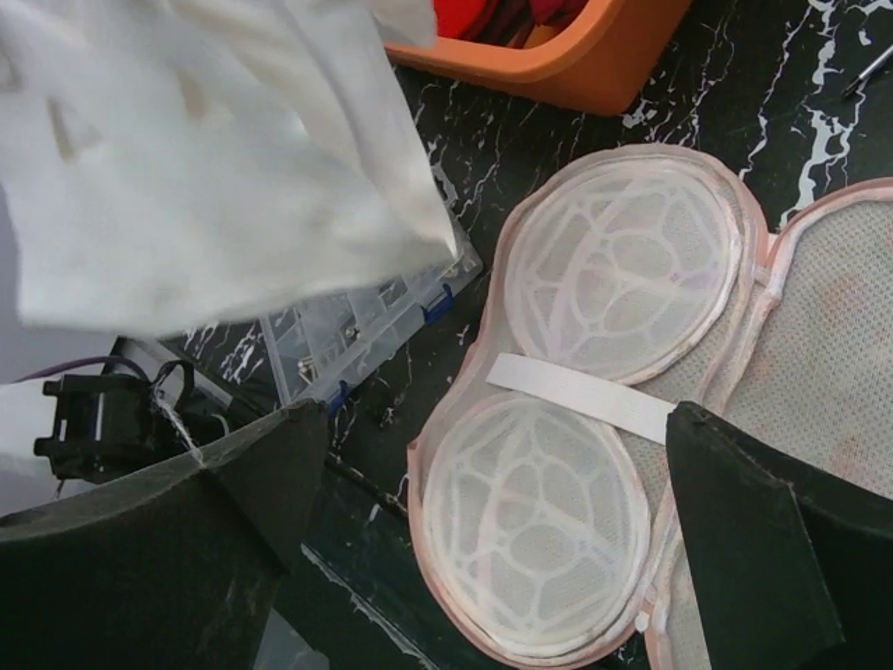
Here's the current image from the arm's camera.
Q1. In a horizontally flipped copy of this photo, which side of the blue clip at (438, 310) would the white strap at (599, 398) be on: right or left? Format: JSON
A1. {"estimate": "left"}

Q2. Would the NumPy slice img[:, img.shape[1] // 2:] include the white strap at (599, 398)? Format: JSON
A2. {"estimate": "yes"}

